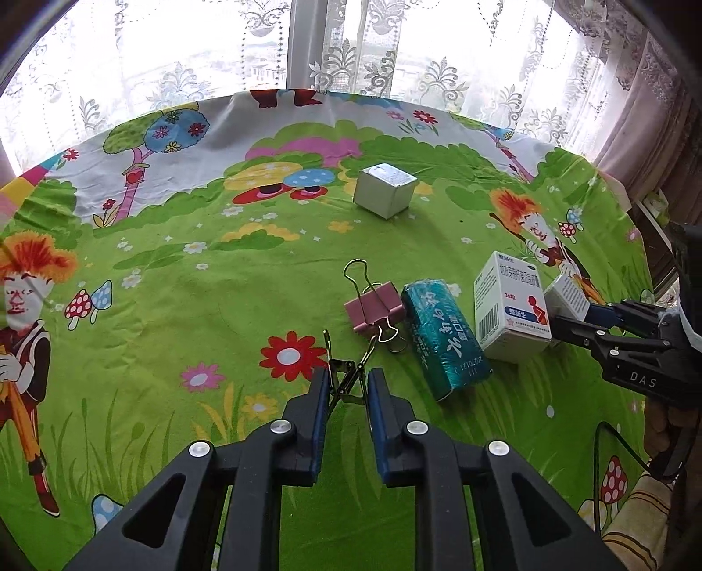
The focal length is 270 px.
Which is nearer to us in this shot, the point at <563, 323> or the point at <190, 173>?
point at <563, 323>

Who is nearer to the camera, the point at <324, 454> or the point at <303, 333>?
point at <324, 454>

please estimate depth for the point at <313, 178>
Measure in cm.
27.0

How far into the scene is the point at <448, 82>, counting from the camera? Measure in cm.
35.5

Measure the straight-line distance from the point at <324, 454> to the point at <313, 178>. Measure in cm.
25.9

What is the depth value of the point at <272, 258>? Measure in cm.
19.7

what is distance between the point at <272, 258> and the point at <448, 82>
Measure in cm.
48.1

